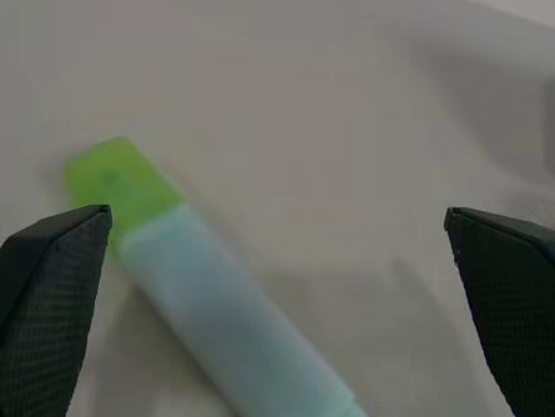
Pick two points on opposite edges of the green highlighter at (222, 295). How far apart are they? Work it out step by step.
True span ≈ 2.2 cm
Edge pixels: (176, 333), (248, 275)
Span in the image = √((248 - 176)² + (333 - 275)²) = 92 px
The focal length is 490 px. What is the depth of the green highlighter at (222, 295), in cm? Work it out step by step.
Distance from the camera = focal length · true span / span in the image = 490 · 2.2 / 92 = 11.7 cm
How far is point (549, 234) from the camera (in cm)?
7.9
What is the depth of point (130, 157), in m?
0.132
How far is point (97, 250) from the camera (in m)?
0.094
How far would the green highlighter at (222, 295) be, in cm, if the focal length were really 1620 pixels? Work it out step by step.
Distance from the camera = focal length · true span / span in the image = 1620 · 2.2 / 92 = 38.7 cm
